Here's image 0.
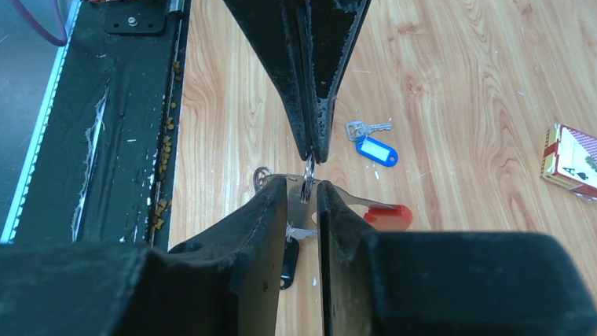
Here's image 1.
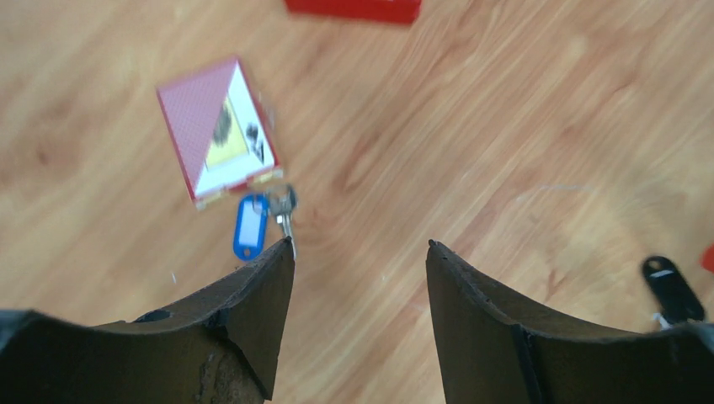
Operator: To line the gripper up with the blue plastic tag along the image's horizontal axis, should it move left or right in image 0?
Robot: Right.
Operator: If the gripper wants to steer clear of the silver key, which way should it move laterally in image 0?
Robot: Left.
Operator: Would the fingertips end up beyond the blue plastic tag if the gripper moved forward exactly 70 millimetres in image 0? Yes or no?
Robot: No.
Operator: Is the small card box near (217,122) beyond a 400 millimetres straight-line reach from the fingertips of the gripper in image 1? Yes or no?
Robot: No.
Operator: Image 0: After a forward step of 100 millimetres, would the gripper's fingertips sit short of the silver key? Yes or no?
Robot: Yes.
